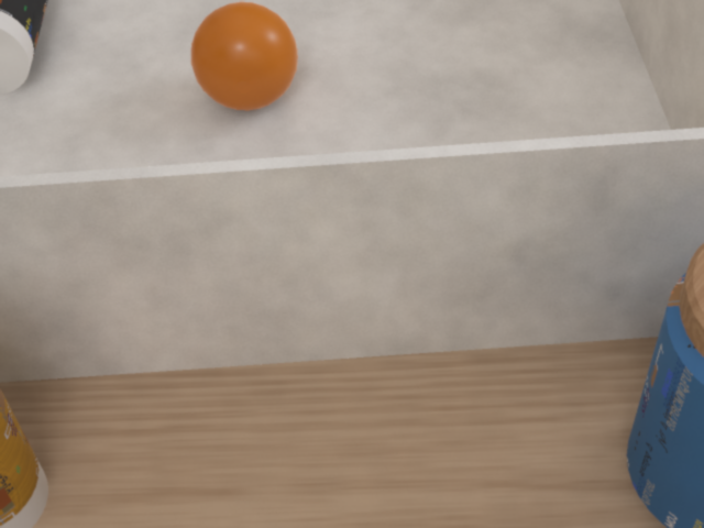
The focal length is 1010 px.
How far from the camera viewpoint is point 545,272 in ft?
1.40

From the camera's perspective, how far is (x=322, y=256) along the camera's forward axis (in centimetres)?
41.4

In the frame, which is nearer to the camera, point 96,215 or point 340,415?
point 96,215

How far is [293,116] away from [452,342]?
0.19 m

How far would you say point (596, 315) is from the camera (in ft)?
1.48

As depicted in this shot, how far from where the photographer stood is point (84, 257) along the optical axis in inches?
16.03

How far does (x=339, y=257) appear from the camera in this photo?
1.361ft

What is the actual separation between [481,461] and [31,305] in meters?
0.20

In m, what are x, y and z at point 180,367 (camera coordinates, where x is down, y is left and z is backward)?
(0.048, 0.078, -0.465)

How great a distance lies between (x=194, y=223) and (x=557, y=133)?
0.803ft

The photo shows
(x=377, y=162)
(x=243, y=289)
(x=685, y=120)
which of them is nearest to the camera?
(x=377, y=162)

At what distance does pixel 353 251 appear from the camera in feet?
1.35

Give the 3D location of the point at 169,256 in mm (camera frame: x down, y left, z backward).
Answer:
(-3, 73, -409)

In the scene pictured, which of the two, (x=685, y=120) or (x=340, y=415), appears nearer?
(x=340, y=415)

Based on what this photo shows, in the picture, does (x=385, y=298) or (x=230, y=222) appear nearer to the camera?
(x=230, y=222)

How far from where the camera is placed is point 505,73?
0.60m

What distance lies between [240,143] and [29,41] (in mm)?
143

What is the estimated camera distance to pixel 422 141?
1.834 feet

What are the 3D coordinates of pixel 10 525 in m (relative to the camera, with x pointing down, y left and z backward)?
(0.104, 0.136, -0.404)

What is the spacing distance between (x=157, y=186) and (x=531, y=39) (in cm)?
31.8

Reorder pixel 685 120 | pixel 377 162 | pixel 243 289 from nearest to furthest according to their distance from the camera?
pixel 377 162, pixel 243 289, pixel 685 120

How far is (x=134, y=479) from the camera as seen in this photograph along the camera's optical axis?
0.43 meters

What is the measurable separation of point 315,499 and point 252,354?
7.6cm
